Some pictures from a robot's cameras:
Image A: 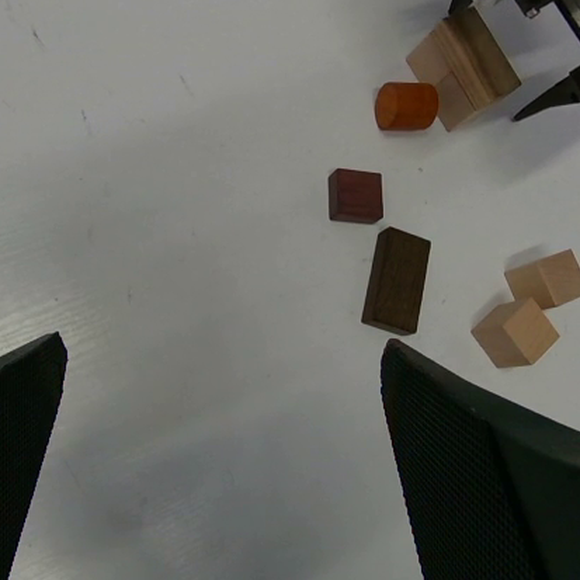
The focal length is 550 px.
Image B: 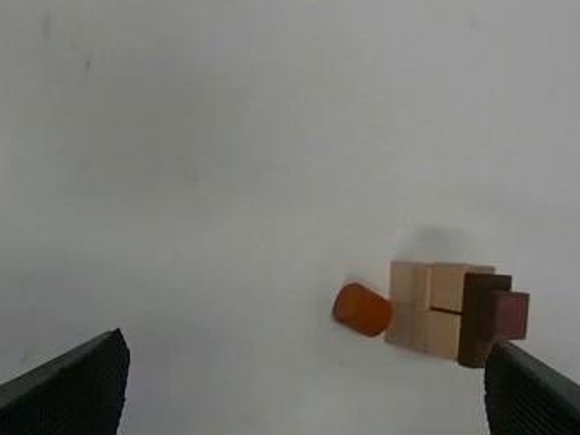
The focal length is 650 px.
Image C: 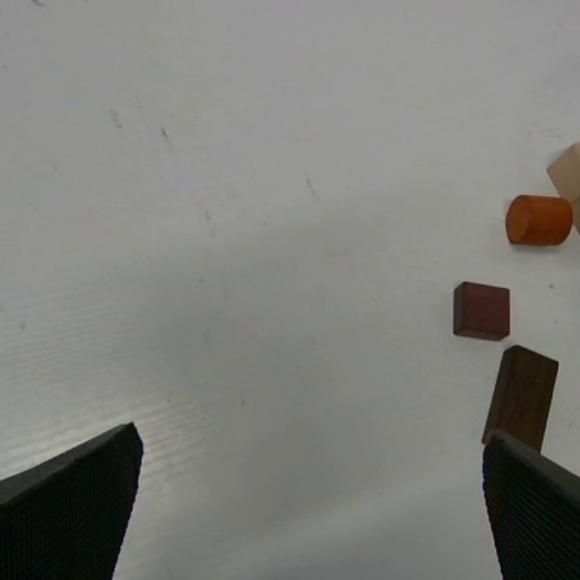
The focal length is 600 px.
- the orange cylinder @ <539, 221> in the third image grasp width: 4 cm
